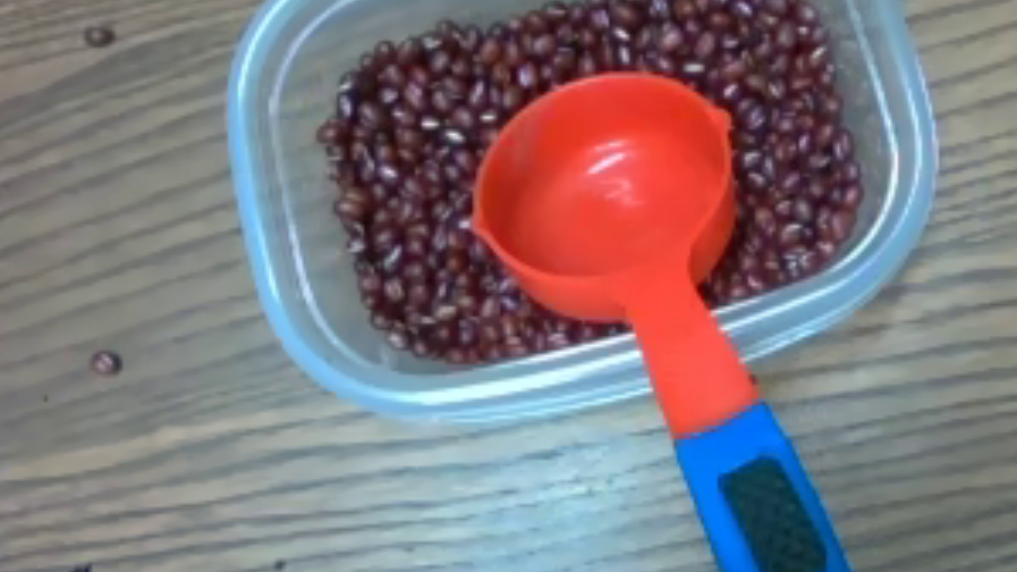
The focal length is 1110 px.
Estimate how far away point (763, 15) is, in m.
0.292
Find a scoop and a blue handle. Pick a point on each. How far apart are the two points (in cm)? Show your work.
Scoop: pixel (607, 161), depth ≈ 29.4 cm
Blue handle: pixel (780, 553), depth ≈ 20.7 cm
Offset across the image ≈ 8.7 cm
Depth offset = 29.4 - 20.7 = 8.7 cm
Total distance = sqrt(offset across the image^2 + depth offset^2) = sqrt(8.7^2 + 8.7^2) = 12.3 cm
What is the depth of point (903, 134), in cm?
24.9
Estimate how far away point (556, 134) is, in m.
0.292
